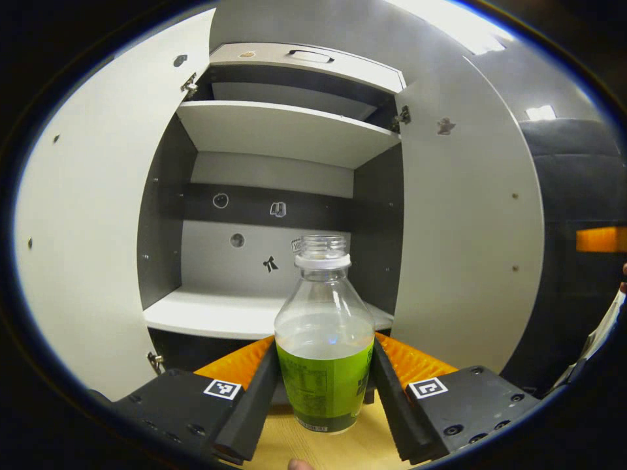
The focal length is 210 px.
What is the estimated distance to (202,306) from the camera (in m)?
0.384

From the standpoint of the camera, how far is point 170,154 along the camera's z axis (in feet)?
1.093

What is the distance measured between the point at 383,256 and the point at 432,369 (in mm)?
391

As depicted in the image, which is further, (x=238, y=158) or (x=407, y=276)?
(x=238, y=158)

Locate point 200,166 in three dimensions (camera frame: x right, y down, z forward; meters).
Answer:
(-0.333, -0.227, 0.521)

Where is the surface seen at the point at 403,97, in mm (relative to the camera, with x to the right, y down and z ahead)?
(211, -378, 363)

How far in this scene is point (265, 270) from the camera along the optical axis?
57.7cm

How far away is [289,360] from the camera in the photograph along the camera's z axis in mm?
97

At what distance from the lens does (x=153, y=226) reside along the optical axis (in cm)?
31.9

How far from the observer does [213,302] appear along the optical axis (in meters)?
0.424

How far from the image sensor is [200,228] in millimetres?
523

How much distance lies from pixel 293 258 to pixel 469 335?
1.610 feet

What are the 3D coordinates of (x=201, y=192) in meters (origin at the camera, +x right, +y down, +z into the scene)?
(-0.319, -0.138, 0.522)

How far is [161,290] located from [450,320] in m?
0.551

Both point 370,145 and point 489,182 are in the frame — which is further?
point 370,145

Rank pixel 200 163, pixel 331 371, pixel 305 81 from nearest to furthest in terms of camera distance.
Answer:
1. pixel 331 371
2. pixel 305 81
3. pixel 200 163

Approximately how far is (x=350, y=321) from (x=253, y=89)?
2.015 feet

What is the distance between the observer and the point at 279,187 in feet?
1.935

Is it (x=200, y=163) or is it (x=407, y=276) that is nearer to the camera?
(x=407, y=276)

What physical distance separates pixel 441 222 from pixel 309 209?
1.289 feet

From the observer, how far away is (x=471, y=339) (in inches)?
7.30

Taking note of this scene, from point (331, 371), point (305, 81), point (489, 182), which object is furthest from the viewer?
point (305, 81)

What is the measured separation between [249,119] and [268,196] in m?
0.264
